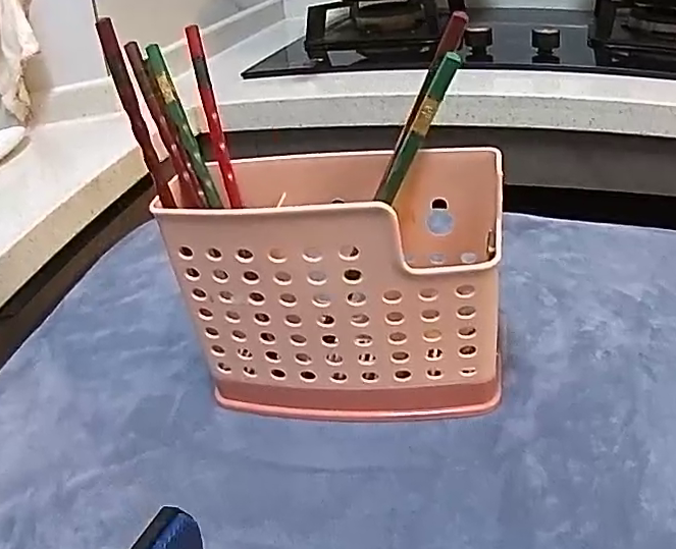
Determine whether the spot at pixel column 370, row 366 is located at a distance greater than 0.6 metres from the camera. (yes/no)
No.
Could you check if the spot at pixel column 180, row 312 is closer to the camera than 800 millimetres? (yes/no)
Yes.
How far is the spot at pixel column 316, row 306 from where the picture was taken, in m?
0.337 metres.
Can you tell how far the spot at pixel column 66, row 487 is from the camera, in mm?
364 millimetres.
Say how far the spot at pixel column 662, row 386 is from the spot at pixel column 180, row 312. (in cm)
36.5 centimetres.
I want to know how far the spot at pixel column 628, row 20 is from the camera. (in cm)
84.8 centimetres.
